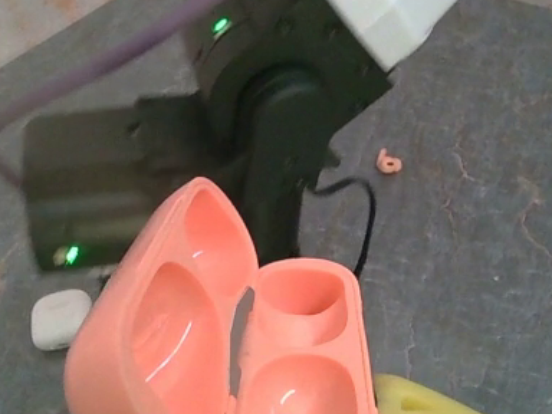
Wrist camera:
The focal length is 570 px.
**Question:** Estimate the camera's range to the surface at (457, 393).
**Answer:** 15.0 inches

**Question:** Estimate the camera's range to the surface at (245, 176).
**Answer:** 8.5 inches

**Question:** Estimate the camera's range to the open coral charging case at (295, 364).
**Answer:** 3.3 inches

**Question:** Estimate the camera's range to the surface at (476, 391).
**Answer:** 15.0 inches

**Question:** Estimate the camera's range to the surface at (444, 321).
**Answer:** 16.5 inches

